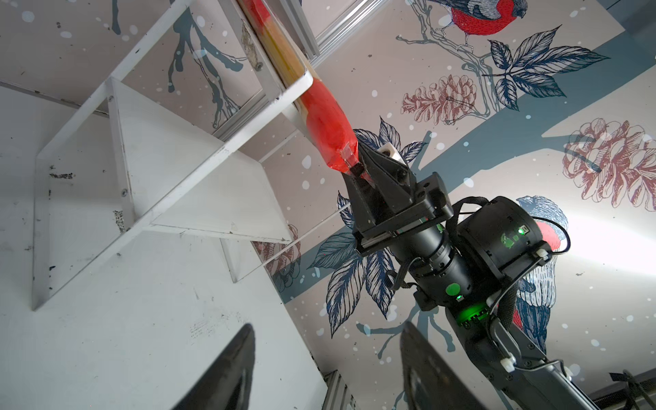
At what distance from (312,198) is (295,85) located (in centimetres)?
49.3

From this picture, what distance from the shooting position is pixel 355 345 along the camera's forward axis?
0.631 metres

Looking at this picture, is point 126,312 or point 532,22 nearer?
point 126,312

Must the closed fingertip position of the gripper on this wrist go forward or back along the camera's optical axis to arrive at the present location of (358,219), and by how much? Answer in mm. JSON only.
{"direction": "forward", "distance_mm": 131}

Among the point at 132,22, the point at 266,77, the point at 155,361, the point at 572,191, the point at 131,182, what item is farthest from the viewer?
the point at 572,191

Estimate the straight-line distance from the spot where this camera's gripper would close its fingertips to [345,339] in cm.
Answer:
62.9

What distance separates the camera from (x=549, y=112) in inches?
19.82

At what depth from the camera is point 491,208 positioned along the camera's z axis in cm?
24.6

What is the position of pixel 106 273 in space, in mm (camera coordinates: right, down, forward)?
(-297, 93, 310)

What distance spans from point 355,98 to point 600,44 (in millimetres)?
515

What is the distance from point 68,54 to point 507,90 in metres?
0.848

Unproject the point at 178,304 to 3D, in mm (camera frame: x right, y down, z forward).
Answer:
(-238, 158, 372)

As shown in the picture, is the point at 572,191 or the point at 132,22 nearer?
the point at 132,22

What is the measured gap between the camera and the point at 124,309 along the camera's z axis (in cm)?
30.6

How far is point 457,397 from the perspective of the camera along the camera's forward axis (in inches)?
2.33

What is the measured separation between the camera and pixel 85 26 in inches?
14.28

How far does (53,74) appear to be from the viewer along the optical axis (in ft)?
1.253

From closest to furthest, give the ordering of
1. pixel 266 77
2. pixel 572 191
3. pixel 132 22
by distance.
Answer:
pixel 266 77, pixel 132 22, pixel 572 191

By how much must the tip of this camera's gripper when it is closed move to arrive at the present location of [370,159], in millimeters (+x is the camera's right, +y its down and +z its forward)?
(41, -86, 116)

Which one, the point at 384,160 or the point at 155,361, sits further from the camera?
the point at 155,361

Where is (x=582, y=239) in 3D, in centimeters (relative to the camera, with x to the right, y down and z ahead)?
(54.9, 8.0, 49.4)

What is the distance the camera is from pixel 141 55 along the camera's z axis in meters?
0.278

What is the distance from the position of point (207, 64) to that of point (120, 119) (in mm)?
344

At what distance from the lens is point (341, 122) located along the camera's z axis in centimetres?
18.2

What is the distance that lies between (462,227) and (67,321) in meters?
0.449

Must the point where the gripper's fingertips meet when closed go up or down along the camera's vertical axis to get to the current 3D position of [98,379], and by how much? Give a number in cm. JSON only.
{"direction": "down", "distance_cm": 13.3}

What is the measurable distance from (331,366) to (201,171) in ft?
2.169
